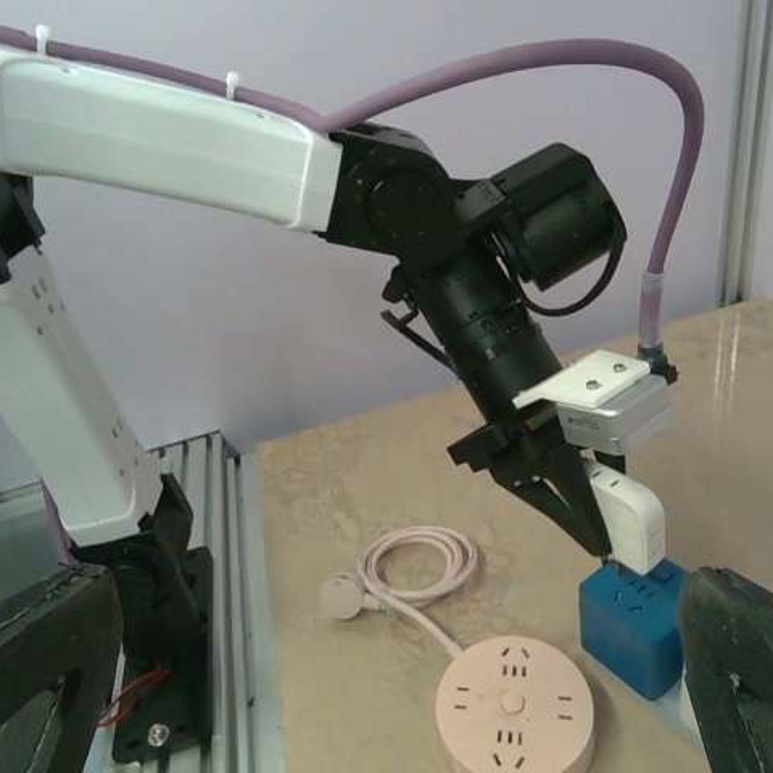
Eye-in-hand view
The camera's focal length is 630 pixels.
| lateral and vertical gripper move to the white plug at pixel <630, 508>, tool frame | 12 centimeters to the right and 14 centimeters down |
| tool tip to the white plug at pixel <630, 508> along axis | 21 centimeters |
